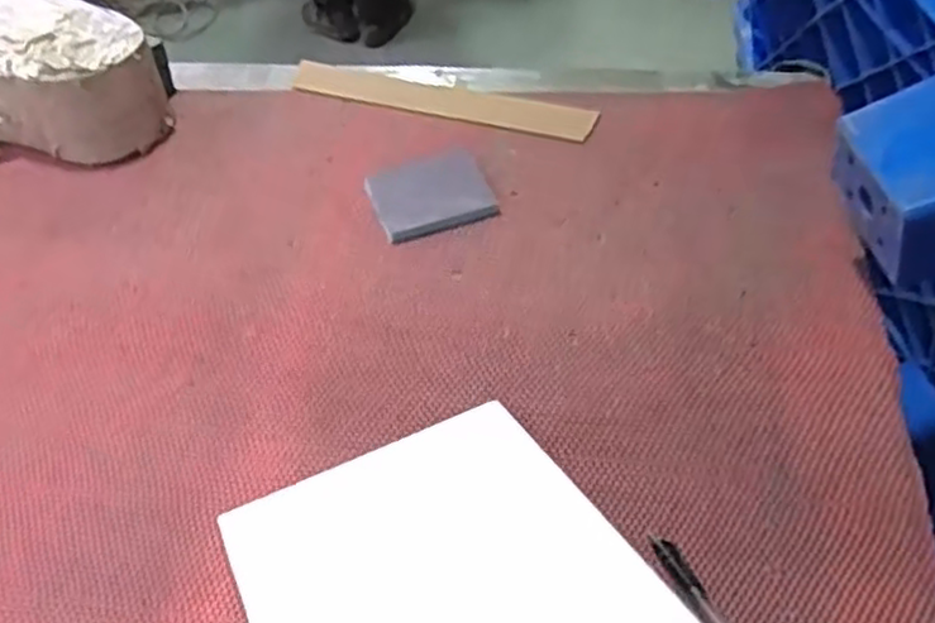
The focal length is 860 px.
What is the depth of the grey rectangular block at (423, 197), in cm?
90.1
